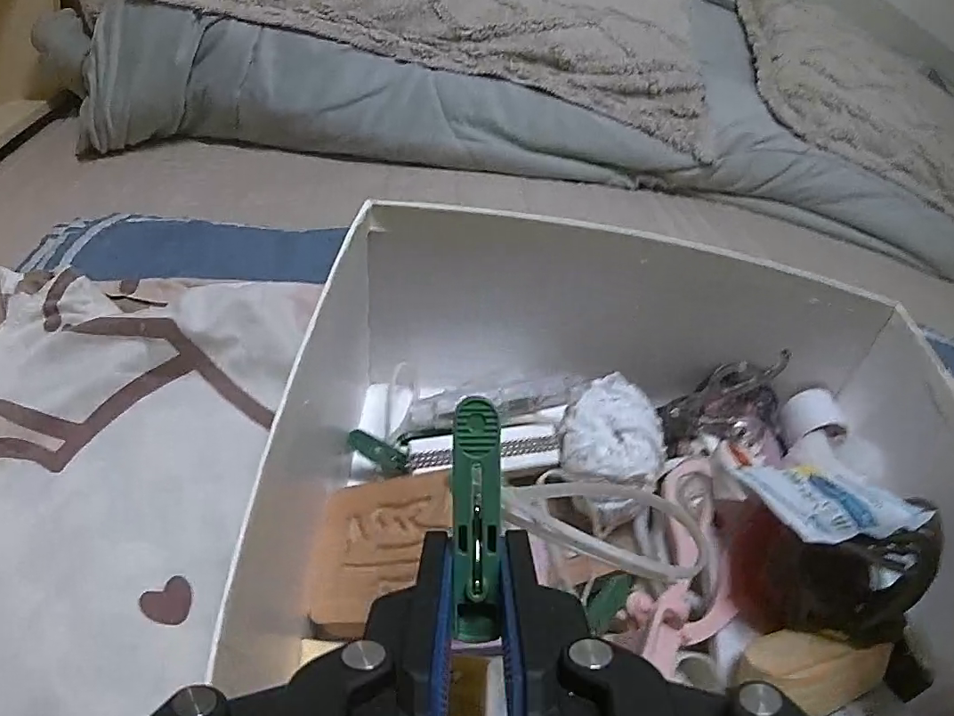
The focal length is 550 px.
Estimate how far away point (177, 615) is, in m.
0.202
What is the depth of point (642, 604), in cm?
17.7
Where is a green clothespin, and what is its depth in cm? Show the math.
Pixel: (473, 503)
Edges: (476, 396), (476, 644)
Apparent size = 644 - 396 = 248 px
Physical size ≈ 5.3 cm
Distance from the camera = focal length * physical size / apparent size = 550 * 5.3 / 248 = 11.8 cm
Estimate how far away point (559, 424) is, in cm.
24.3
